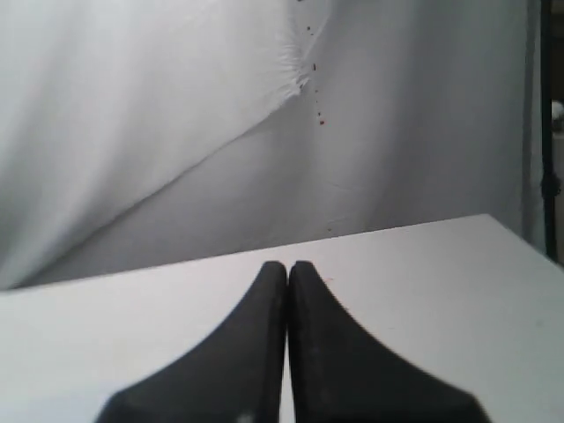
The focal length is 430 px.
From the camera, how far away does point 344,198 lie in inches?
38.60

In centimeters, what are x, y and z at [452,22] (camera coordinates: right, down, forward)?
(34.1, -34.0, 87.0)

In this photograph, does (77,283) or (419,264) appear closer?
(419,264)

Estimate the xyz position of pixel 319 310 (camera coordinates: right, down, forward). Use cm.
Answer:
(0.8, 2.4, 8.8)

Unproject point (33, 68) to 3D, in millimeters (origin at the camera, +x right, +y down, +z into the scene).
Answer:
(-467, -237, 830)

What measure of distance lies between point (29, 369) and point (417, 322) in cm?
45.4

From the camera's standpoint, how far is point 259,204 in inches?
38.33

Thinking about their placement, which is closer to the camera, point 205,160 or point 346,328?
point 346,328

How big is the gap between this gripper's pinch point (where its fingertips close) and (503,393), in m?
0.334

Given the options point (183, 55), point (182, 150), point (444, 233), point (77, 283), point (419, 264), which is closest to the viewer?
point (419, 264)

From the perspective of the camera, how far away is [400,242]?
655 millimetres

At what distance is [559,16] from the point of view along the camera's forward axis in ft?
2.842

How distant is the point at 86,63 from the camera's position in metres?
0.837

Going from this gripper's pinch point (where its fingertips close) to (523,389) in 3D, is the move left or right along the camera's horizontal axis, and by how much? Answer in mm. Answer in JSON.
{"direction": "right", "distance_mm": 201}

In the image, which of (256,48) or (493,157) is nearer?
(256,48)

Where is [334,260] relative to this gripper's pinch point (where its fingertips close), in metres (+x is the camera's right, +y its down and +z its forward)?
(0.077, 0.064, 0.516)

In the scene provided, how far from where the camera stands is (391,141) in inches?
37.10

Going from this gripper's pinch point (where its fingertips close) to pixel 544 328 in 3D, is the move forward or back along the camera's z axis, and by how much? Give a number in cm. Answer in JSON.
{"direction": "forward", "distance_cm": 31.2}

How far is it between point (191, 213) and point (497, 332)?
2.229 feet

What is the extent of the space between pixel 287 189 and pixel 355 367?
90.1cm

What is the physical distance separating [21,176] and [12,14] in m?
0.313

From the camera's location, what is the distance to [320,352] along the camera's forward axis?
0.071 m

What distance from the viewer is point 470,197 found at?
3.256 ft

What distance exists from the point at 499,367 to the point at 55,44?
0.867m

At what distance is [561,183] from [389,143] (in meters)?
0.372

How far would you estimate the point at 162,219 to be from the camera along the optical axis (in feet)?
3.170

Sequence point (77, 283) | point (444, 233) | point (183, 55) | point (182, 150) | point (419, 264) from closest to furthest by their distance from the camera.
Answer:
point (419, 264)
point (444, 233)
point (77, 283)
point (183, 55)
point (182, 150)
